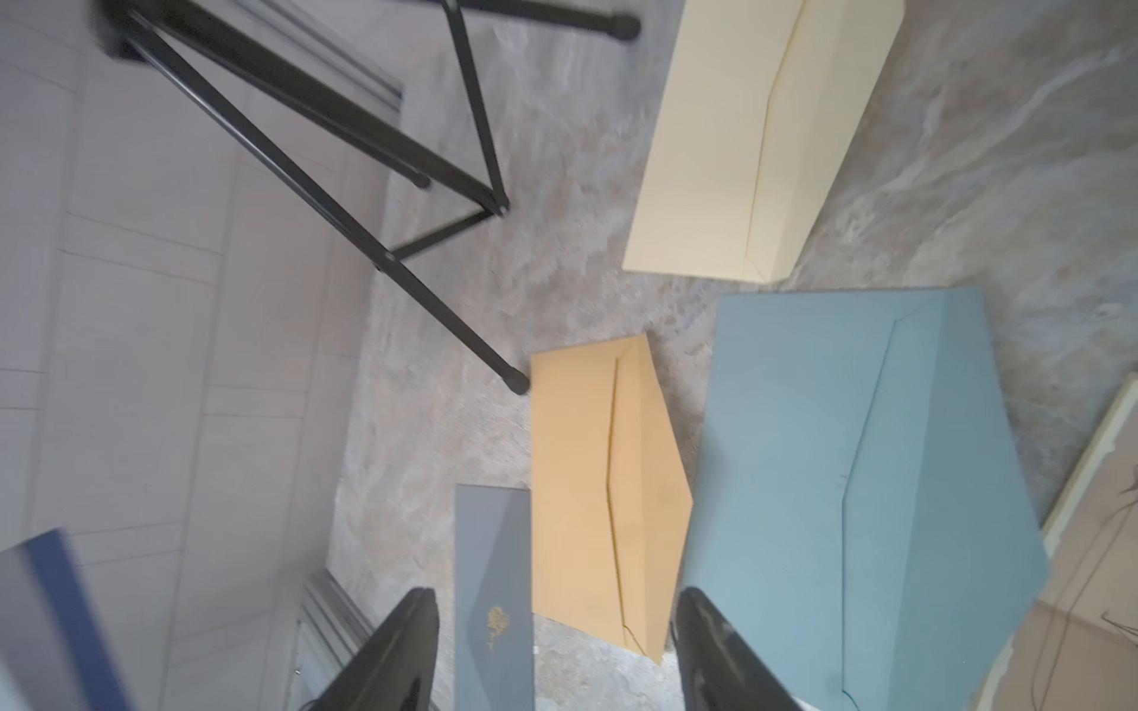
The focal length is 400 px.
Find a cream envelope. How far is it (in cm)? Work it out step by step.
Location: (776, 65)
Edge pixels: (660, 109), (844, 154)
Span in the image = √((844 − 660)² + (154 − 109)²) = 189 px
Real span ≈ 13.6 cm
Depth = focal length × real span ÷ span in the image = 400 × 13.6 ÷ 189 = 28.8 cm
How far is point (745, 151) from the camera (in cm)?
27.3
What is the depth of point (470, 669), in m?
0.404
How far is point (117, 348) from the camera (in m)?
0.475
